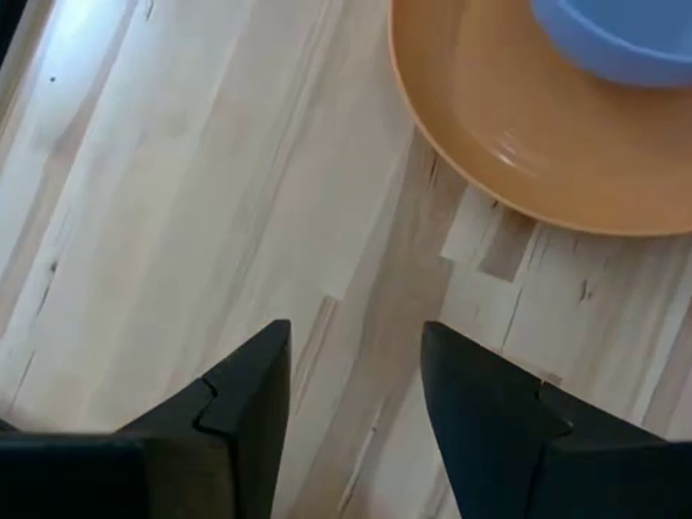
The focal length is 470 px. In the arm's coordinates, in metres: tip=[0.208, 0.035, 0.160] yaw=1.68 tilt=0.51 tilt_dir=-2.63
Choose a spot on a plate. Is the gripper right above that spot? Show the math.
Plate: at (578, 159)
Where the gripper would land: (403, 329)
Error right in the picture ≈ 0.100 m
Error up in the picture ≈ 0.094 m
Picture right, in the arm's axes = (cos(yaw), sin(yaw)) = (cos(1.68), sin(1.68)) = (-0.109, 0.994)
Picture up, in the arm's axes = (-sin(yaw), cos(yaw)) = (-0.994, -0.109)
Move = error right × picture right + error up × picture up = 0.100 × (-0.109, 0.994) + 0.094 × (-0.994, -0.109) = (-0.104, 0.089) m
Goal = tip + move = (0.208, 0.035) + (-0.104, 0.089) = (0.104, 0.124) m
Length of the move = √((-0.104)² + 0.089²) = 0.137 m
Lined up (within 0.02 m)? 0.137 ≥ 0.02, so no
